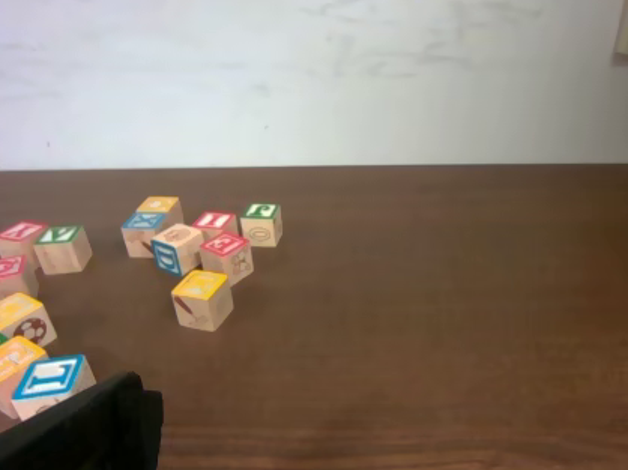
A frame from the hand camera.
How wide do my fingers need to spread to hold the yellow-faced cube near (202, 293) (inches)? Just the number.
1.6
How far off is the blue-faced cube near (57, 376) from whoever took this picture (inches)? Just the number.
11.0
Judging from the image, how far is the blue-faced cube near (57, 376) from the yellow-faced cube near (202, 293) (inches)? Just the number.
3.9
